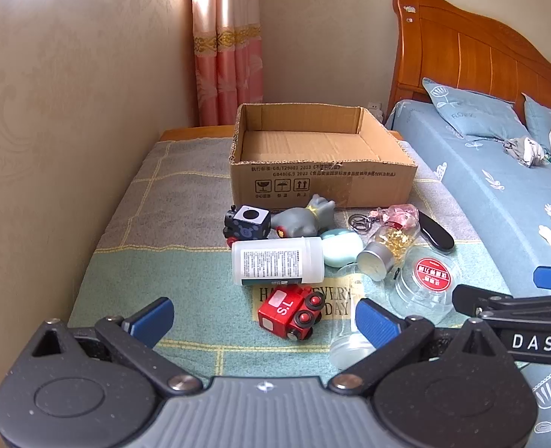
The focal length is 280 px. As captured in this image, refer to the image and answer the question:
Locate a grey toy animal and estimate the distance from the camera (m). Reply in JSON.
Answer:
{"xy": [301, 218], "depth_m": 0.315}

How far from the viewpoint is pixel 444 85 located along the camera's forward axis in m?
1.151

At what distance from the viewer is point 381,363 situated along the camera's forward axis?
6.6cm

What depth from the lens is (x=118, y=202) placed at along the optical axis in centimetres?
40.9

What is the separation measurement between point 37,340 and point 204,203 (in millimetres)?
337

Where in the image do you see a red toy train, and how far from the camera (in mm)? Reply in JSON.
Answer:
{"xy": [290, 313], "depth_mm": 238}

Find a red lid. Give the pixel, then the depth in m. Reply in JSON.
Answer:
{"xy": [431, 278], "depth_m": 0.254}

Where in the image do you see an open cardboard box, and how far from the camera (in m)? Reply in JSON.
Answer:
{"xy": [321, 169], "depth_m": 0.339}

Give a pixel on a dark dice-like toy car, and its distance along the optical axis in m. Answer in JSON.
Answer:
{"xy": [247, 222], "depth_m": 0.297}

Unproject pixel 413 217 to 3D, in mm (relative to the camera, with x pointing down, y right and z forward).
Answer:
(-10, 186, 346)

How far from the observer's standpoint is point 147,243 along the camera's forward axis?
1.092 ft

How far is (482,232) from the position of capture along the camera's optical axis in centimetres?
66.7

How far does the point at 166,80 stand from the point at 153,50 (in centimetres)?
10.4

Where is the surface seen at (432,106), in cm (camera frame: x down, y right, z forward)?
(-61.1, 81.9, 119.3)

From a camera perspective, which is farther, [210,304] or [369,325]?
[210,304]

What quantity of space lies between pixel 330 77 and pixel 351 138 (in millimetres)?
1044

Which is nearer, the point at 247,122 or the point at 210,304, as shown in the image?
the point at 210,304

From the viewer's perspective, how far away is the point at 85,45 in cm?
26.2

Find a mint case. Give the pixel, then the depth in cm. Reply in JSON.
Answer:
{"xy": [341, 246], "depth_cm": 30.9}

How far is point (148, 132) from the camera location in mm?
523

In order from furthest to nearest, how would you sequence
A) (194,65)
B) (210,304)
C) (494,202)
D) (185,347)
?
(194,65) > (494,202) > (210,304) > (185,347)

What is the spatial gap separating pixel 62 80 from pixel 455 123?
4.373ft

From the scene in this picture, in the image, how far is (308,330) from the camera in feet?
0.782
